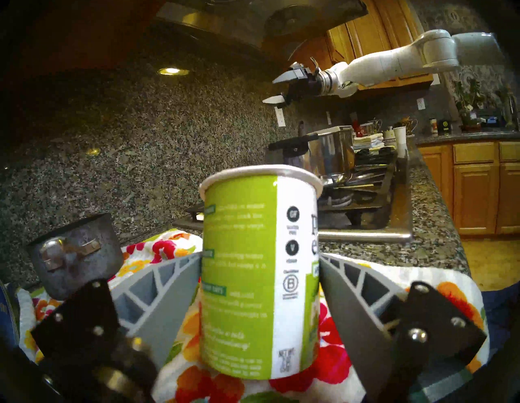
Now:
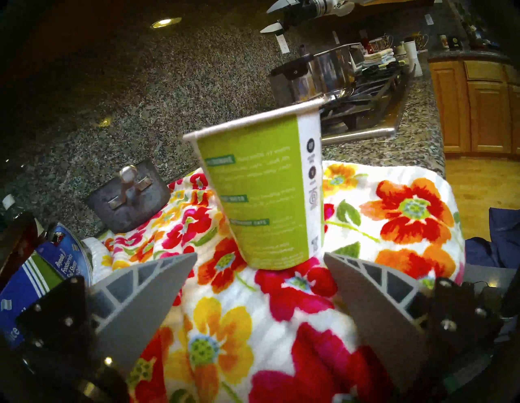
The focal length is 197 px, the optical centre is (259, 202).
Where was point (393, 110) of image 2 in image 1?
[400, 207]
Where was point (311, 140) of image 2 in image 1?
moved
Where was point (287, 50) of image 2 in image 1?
[283, 124]
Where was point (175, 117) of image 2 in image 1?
[156, 169]
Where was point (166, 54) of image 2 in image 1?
[162, 102]
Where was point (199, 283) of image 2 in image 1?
out of view
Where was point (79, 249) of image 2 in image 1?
[7, 310]
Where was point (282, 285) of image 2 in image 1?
out of view
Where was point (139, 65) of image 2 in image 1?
[130, 106]
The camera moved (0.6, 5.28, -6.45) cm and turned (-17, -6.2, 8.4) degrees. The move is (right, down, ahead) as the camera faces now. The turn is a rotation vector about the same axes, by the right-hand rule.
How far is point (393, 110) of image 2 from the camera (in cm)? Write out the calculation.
In image 1: (400, 207)
Lens distortion: too large to triangulate
Depth: about 31.1 cm
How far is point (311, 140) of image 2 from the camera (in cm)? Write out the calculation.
In image 1: it moved, so can't triangulate
Depth: about 9.6 cm
